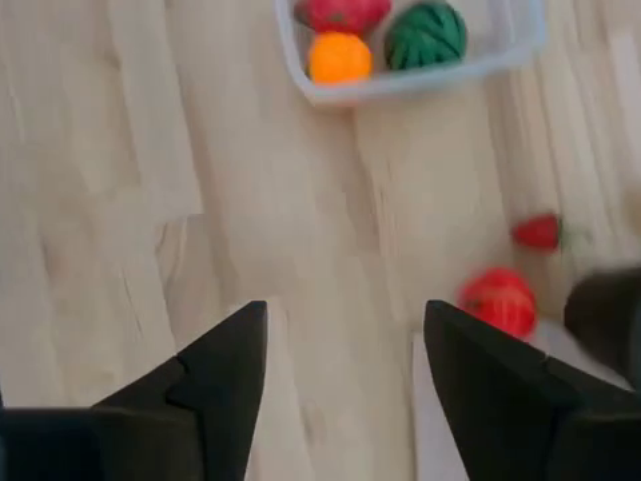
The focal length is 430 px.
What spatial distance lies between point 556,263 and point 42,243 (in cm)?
43.7

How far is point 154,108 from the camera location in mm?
361

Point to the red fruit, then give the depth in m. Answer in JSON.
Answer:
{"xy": [498, 303], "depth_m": 0.322}

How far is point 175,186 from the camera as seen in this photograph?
1.182 feet

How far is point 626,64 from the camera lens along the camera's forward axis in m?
0.38

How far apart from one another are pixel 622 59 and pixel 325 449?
1.395 feet

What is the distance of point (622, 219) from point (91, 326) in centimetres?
46.5

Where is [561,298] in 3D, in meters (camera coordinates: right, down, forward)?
(0.209, 0.050, 0.374)

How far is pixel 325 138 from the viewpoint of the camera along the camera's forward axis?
36.7cm

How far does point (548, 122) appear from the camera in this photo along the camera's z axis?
376mm

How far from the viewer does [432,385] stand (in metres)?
0.36

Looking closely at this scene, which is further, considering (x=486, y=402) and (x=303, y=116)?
(x=303, y=116)

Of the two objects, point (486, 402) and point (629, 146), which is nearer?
point (486, 402)

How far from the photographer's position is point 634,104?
38.0 cm

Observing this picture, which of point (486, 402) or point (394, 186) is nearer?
point (486, 402)

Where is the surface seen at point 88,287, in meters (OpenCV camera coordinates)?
(-0.193, 0.040, 0.355)

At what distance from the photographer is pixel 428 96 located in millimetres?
371

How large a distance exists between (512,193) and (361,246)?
0.14 meters
